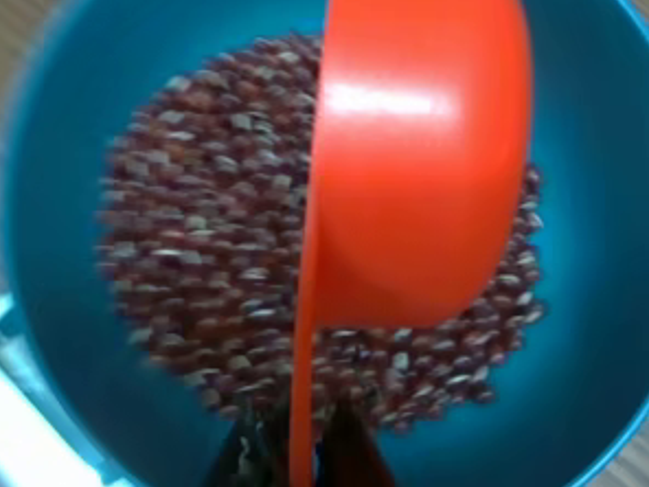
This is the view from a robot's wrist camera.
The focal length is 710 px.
Measured in 3D, the distance from point (x=503, y=5) to point (x=137, y=244) is 5 in.
The distance from the camera to point (x=514, y=354) is 8 in.
As the crow flies, point (x=134, y=437) to point (x=443, y=16) is 5 in.
